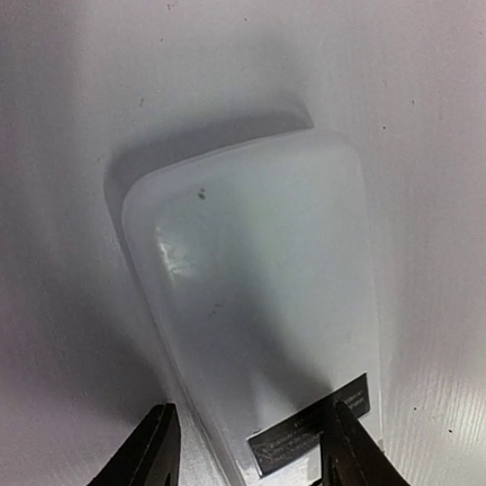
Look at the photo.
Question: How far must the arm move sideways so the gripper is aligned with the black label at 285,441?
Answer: 10 mm to the right

